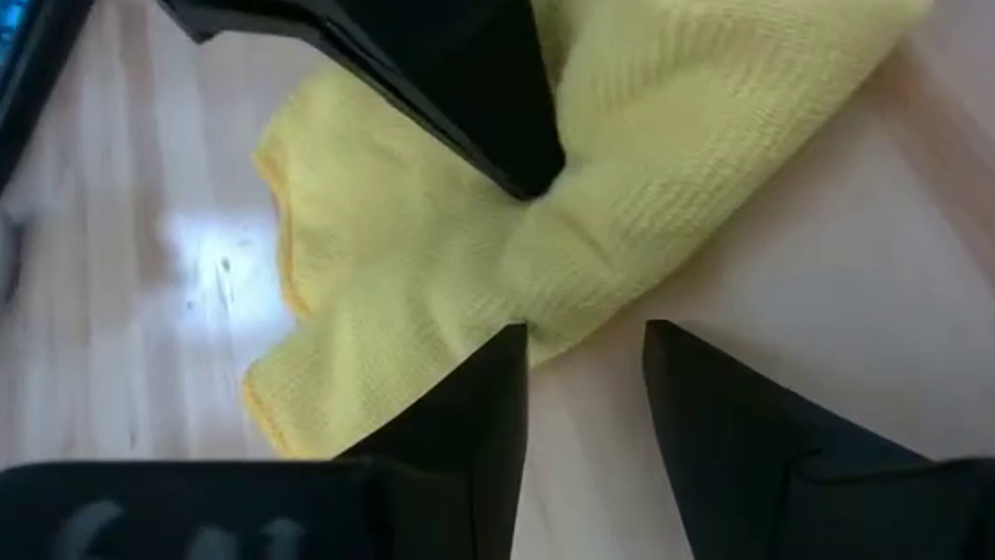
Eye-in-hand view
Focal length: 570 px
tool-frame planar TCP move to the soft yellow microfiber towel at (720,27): right by 0.020 m / up by 0.057 m
